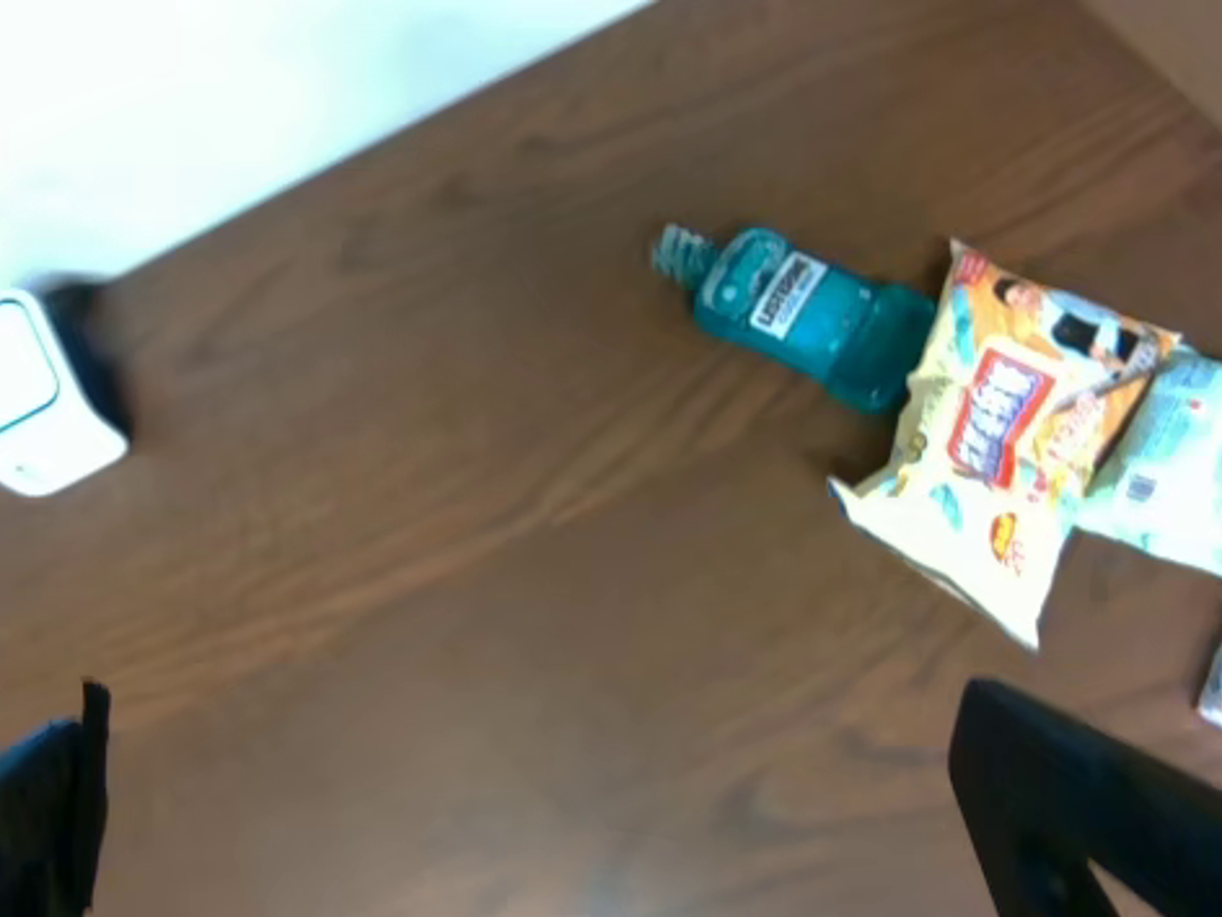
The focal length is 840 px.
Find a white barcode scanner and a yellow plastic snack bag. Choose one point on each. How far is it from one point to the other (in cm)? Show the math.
White barcode scanner: pixel (27, 387), depth: about 57.5 cm
Yellow plastic snack bag: pixel (1039, 361), depth: about 47.9 cm
Offset across the image: about 63.5 cm
Depth offset = 57.5 - 47.9 = 9.6 cm
Straight-line distance = sqrt(offset across the image^2 + depth offset^2) = sqrt(63.5^2 + 9.6^2) = 64.2 cm
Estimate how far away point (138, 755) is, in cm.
55.0
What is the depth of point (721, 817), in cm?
47.3
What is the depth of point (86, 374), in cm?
61.0
